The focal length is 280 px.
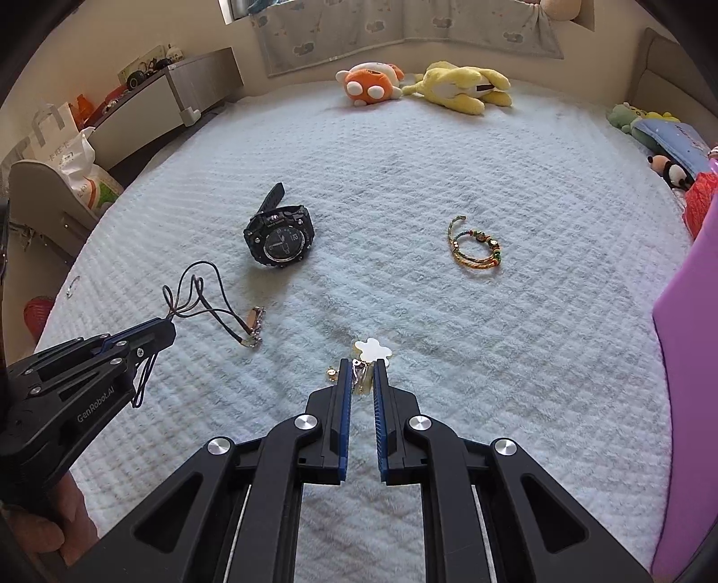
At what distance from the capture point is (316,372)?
0.624ft

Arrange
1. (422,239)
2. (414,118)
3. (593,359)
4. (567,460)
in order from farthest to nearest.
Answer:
(414,118)
(422,239)
(593,359)
(567,460)

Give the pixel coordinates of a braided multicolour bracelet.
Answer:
(475, 249)

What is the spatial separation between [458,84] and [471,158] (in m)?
0.251

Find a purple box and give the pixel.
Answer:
(686, 381)

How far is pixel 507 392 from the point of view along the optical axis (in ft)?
0.538

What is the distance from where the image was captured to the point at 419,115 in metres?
0.433

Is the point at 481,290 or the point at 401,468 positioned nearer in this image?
the point at 401,468

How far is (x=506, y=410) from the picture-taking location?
0.157m

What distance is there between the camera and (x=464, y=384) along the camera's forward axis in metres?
0.171

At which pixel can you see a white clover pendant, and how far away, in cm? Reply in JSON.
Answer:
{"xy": [371, 350], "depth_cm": 13.7}

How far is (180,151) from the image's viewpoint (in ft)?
1.806

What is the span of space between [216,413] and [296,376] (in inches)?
2.90

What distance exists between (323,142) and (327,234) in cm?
23.1

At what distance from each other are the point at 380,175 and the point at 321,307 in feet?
0.661

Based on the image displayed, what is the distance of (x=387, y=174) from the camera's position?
318mm

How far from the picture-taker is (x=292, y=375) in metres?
0.191

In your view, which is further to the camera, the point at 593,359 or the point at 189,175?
the point at 189,175

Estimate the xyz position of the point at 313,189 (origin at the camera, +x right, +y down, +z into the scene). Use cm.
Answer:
(-5.9, -14.6, 31.9)

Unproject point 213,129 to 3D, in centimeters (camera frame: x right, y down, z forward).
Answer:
(-43.8, -52.5, 60.6)
